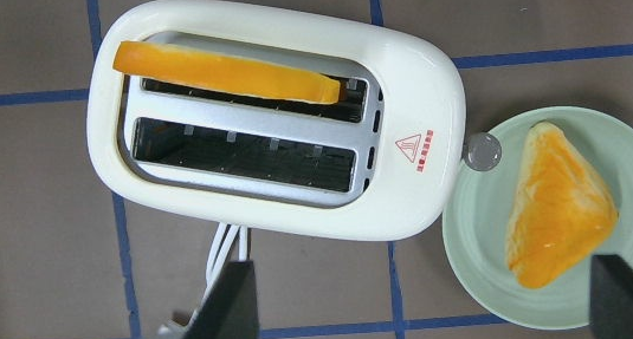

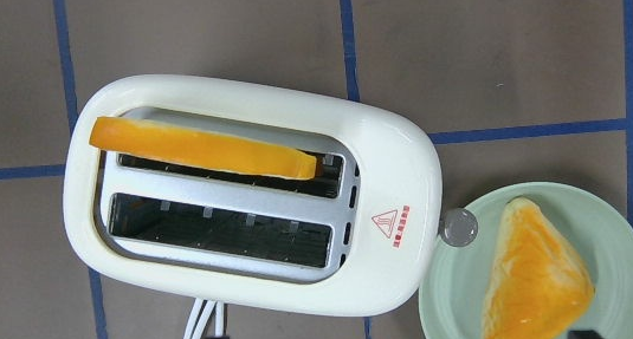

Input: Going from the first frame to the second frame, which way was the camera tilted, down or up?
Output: up
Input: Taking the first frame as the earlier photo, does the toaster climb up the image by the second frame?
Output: no
